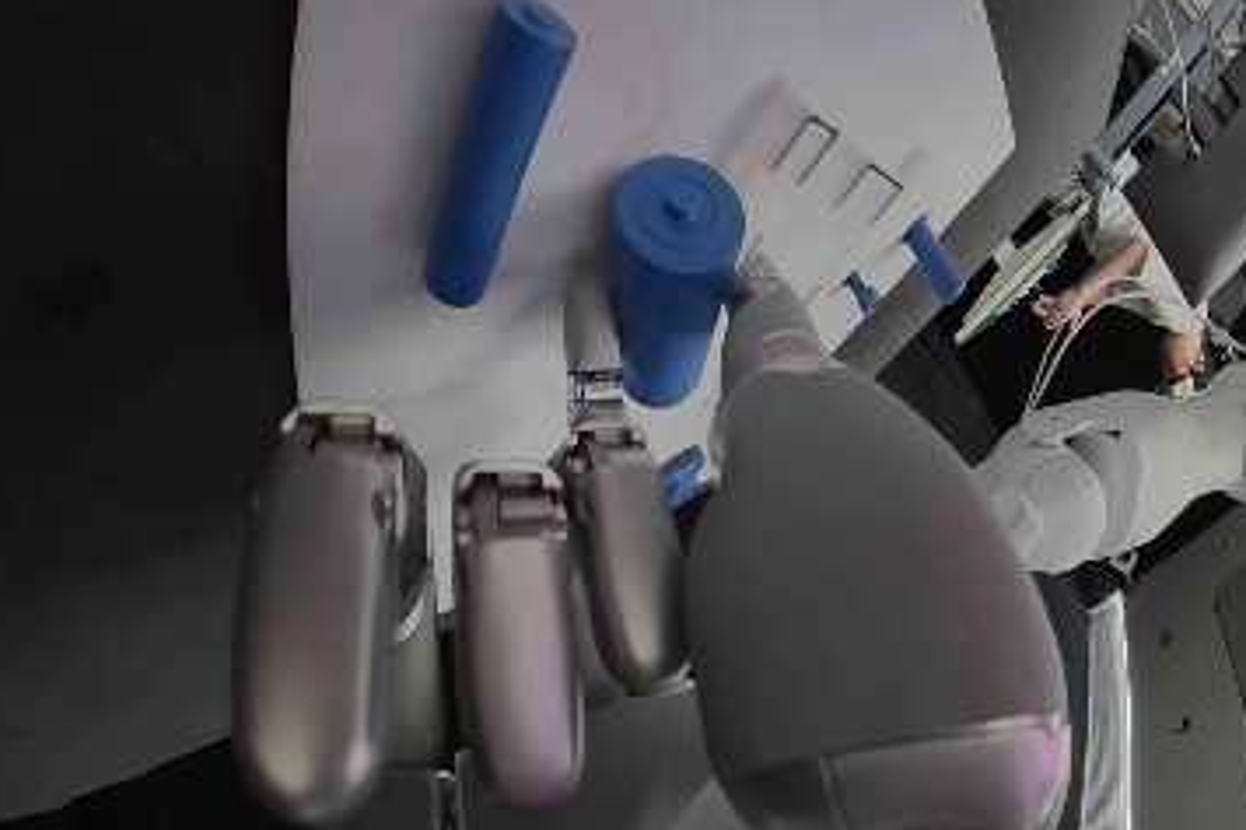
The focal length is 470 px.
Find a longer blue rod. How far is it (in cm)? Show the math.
Pixel: (498, 148)
Endpoints: (434, 301), (542, 4)
Apparent size = √((542 − 434)² + (301 − 4)²) = 316 px
Actual size ≈ 4.9 cm
Depth = focal length × actual size ÷ apparent size = 470 × 4.9 ÷ 316 = 7.3 cm
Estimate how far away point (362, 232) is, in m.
0.076
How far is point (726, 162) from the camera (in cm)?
12.8
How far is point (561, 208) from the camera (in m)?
0.106
